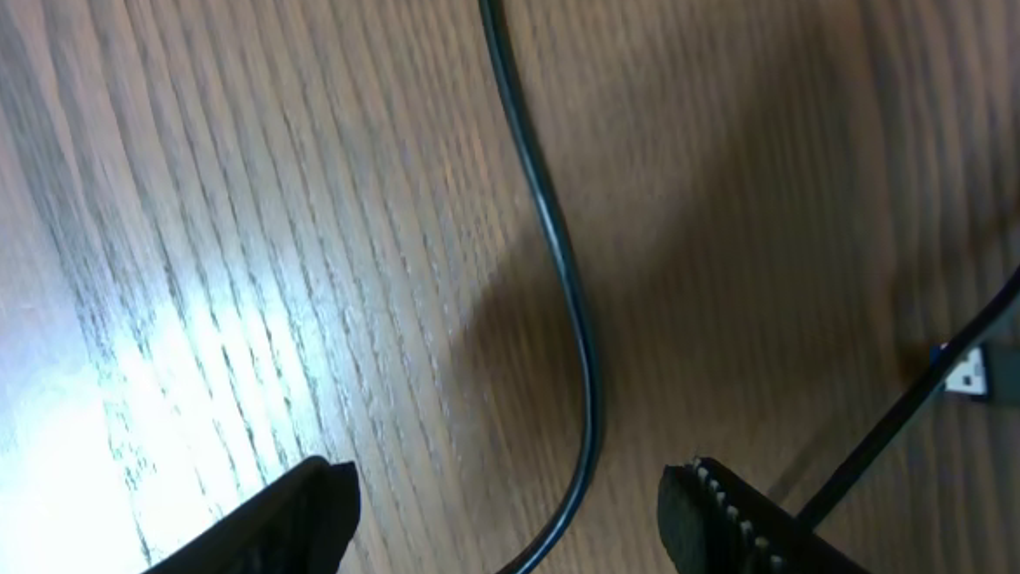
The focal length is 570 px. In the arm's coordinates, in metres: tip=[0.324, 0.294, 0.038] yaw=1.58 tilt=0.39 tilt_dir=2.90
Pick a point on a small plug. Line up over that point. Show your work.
Small plug: pixel (972, 376)
Spot straight below the gripper: (488, 410)
Gap right in the image ≈ 0.128 m
Gap up in the image ≈ 0.009 m
Image right, in the arm's axes = (cos(yaw), sin(yaw)) = (cos(1.58), sin(1.58)) = (-0.009, 1.000)
Image up, in the arm's axes = (-sin(yaw), cos(yaw)) = (-1.000, -0.009)
Move = gap right × image right + gap up × image up = 0.128 × (-0.009, 1.000) + 0.009 × (-1.000, -0.009) = (-0.010, 0.128) m
Goal = tip + move = (0.324, 0.294) + (-0.010, 0.128) = (0.314, 0.422) m
Distance to move = √((-0.010)² + 0.128²) = 0.128 m
Already lined up (within 0.02 m)? 0.128 ≥ 0.02, so no
